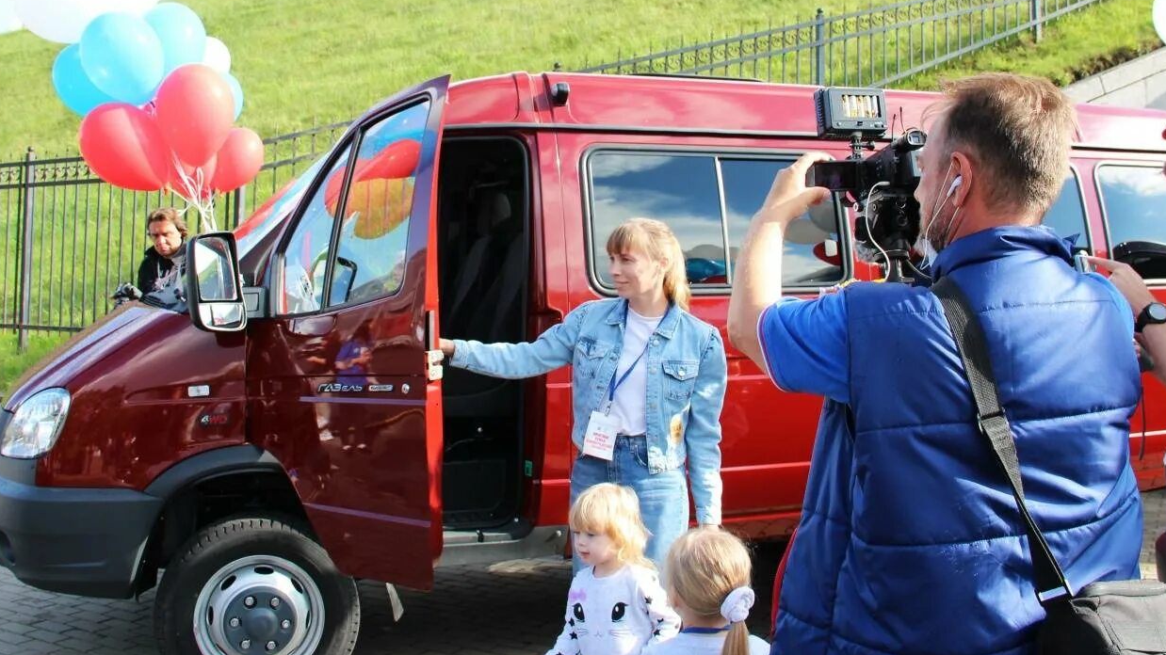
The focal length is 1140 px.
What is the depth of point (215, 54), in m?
10.72
